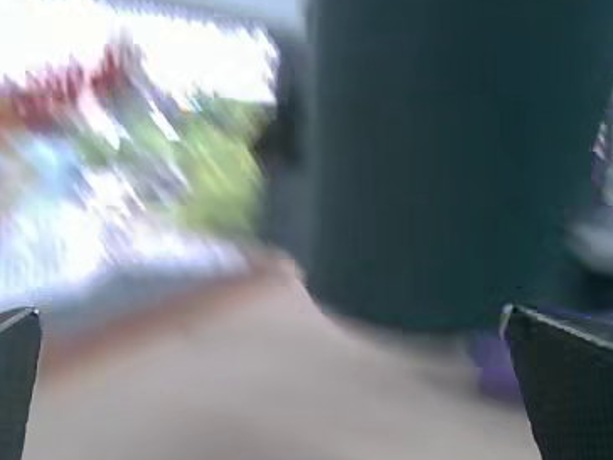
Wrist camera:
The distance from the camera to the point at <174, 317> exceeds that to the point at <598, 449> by 0.435 m.
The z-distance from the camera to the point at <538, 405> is 0.093 m.
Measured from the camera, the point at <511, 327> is 0.103 m away.
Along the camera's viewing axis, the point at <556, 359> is 0.090 m out.
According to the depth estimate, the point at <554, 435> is 0.088 m from the camera.
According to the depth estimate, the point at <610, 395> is 0.078 m from the camera.
